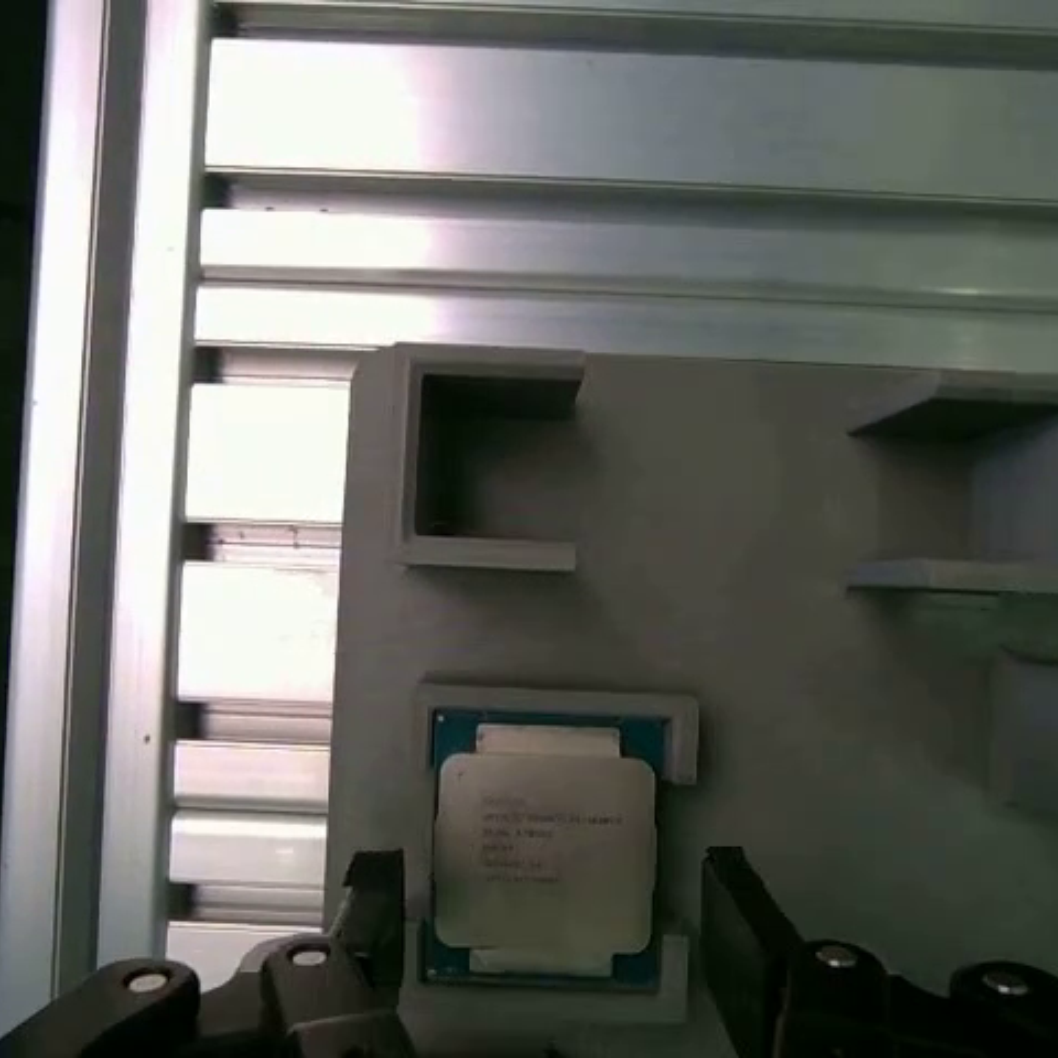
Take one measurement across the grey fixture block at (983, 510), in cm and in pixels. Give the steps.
True size ≈ 3.8 cm
Edges: (982, 592), (987, 376)
Size in pixels = √((987 - 982)² + (592 - 376)²) = 216 px
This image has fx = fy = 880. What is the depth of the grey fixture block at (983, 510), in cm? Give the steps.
Depth = focal length × true size / size in pixels = 880 × 3.8 / 216 = 15.5 cm
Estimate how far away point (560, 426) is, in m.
0.190
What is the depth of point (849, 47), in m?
0.199
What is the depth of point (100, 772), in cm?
19.5
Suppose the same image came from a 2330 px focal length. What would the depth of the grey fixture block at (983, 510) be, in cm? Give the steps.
Depth = focal length × true size / size in pixels = 2330 × 3.8 / 216 = 41.0 cm
